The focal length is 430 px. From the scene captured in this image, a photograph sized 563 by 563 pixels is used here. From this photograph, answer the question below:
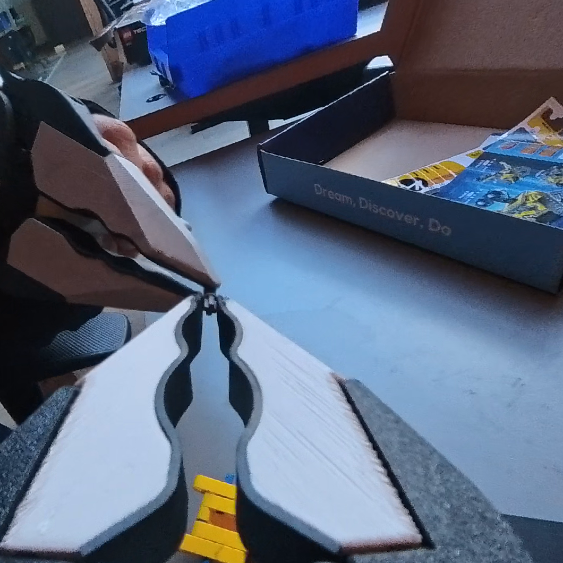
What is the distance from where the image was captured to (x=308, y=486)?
0.070 metres

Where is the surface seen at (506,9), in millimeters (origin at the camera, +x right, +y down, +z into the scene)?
(220, -272, 537)

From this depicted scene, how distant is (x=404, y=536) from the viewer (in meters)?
0.064

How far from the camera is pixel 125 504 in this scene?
61mm

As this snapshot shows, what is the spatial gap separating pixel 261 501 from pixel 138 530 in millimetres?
20

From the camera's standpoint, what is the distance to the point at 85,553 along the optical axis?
5.3 centimetres

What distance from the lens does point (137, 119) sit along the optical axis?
2.177 ft

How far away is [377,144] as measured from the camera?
1.965 ft

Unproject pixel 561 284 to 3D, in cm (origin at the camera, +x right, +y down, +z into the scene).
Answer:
(18.9, 0.7, 33.9)

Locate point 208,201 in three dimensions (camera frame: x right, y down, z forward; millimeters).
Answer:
(-105, -101, 581)

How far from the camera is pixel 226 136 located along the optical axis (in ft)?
2.548

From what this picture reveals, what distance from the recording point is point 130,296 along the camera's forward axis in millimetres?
157

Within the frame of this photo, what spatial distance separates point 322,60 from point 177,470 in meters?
0.722

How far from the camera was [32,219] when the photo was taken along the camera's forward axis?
0.570 ft
